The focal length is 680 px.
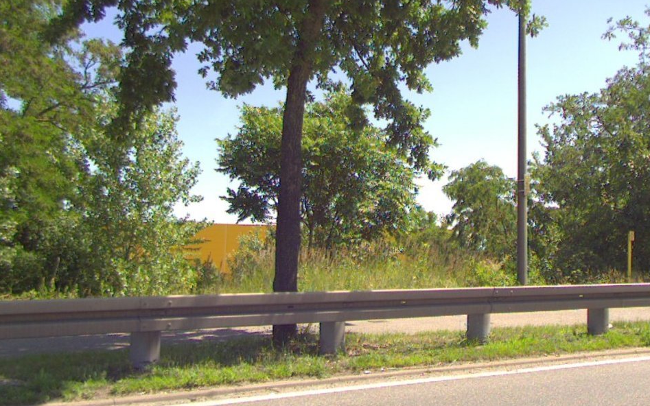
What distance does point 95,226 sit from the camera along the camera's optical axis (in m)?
16.3

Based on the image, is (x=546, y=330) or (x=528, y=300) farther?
(x=546, y=330)

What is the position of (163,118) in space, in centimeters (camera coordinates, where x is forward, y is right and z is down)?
(1442, -337, -170)

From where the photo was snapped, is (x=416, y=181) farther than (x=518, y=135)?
Yes

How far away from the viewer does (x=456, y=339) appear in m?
7.80

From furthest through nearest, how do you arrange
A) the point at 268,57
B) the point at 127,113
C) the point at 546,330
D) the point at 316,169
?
the point at 316,169 > the point at 127,113 > the point at 546,330 > the point at 268,57

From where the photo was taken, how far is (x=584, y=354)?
24.9ft

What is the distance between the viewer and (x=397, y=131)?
31.4 ft

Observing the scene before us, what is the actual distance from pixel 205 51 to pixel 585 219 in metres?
13.4

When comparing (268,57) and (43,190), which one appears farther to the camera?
(43,190)

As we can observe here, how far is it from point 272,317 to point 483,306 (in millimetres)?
2652

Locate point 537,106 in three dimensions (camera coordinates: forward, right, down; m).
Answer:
(19.93, 6.33, -2.76)

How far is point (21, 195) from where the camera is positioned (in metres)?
15.6

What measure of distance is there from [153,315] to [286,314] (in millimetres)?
1304

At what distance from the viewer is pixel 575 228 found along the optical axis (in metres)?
17.7

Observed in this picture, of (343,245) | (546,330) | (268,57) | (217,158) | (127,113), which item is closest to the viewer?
(268,57)

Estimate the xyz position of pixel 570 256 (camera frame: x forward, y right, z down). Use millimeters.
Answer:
(15539, 5726, 1189)

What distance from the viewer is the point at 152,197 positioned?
14.1m

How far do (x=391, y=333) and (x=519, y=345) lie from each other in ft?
5.51

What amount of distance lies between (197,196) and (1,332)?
916cm

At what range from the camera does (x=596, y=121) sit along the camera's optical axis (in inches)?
720

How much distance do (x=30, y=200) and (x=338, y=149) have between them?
7.20 m

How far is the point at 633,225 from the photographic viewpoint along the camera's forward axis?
1522 centimetres
